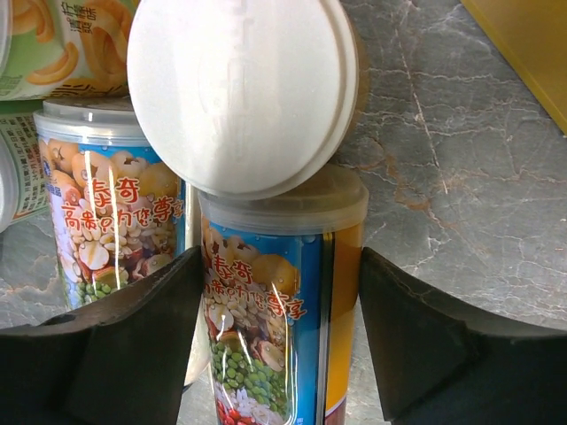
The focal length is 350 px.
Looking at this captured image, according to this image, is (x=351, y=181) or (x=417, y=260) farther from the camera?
(x=417, y=260)

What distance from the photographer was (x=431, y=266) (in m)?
0.165

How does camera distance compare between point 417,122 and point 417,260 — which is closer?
point 417,122

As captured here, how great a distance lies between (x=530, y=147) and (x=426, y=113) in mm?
42

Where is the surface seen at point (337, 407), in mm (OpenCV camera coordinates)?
(22, 80, 142)

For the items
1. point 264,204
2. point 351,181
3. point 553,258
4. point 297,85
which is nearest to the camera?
point 297,85

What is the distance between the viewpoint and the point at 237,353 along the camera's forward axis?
132mm

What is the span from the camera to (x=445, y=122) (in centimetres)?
14.3

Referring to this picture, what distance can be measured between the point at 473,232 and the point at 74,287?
17.5 centimetres

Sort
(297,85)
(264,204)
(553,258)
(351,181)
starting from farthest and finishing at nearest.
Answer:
(553,258) > (351,181) > (264,204) > (297,85)

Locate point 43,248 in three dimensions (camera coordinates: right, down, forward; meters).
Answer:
(-0.168, 0.024, 0.240)

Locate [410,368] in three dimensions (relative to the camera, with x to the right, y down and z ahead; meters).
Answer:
(0.030, 0.036, 0.080)

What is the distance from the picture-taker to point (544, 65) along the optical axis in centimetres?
11.9

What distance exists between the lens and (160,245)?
5.43 inches

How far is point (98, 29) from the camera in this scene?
0.129 metres

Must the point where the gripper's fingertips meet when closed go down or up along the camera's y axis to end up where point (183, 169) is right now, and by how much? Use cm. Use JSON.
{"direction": "up", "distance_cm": 3.0}

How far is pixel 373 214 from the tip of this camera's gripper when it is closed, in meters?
0.050

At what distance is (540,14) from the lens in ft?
0.382

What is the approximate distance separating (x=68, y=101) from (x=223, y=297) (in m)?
0.094

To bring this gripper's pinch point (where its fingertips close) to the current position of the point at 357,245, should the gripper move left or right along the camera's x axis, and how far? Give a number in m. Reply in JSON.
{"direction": "right", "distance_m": 0.028}

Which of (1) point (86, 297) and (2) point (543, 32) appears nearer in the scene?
(2) point (543, 32)

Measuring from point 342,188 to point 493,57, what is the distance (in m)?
0.081

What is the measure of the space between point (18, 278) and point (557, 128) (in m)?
0.343

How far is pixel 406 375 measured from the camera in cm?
8.3

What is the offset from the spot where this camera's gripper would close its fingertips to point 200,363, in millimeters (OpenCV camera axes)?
(-37, 54, 13)

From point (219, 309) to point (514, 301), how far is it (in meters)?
0.135

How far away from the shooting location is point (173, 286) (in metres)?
0.102
